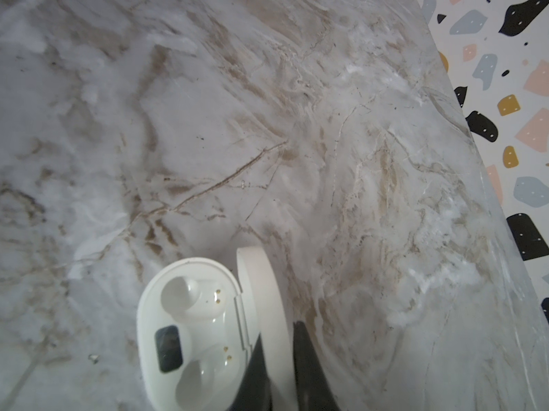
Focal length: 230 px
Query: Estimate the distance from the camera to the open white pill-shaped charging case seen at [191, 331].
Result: 9.2 cm.
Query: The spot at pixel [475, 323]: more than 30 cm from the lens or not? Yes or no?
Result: no
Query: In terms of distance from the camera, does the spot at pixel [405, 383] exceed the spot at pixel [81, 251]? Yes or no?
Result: yes
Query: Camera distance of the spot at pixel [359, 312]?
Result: The depth is 16.2 cm.
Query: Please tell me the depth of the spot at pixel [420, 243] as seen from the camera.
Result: Somewhere near 20.2 cm.
